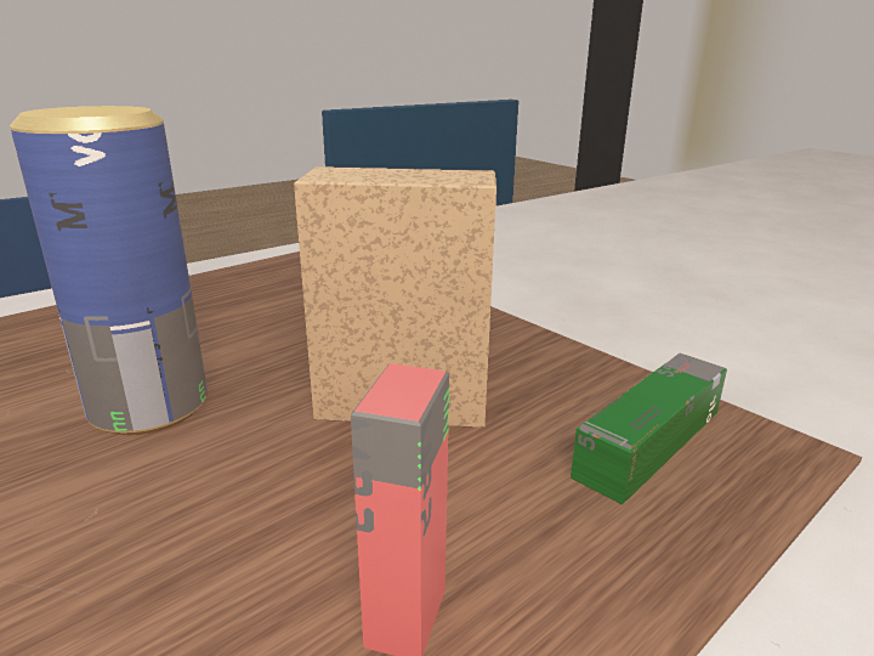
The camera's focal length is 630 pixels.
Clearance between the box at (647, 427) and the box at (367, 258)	0.048 meters
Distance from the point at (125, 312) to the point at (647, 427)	0.211 meters
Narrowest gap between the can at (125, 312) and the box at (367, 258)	0.054 meters
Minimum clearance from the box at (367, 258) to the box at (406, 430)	0.091 meters
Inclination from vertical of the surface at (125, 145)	0 degrees
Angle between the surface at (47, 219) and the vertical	0 degrees
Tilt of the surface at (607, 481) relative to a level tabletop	90 degrees
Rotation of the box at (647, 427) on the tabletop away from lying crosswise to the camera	46 degrees
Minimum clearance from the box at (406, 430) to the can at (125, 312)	0.134 meters
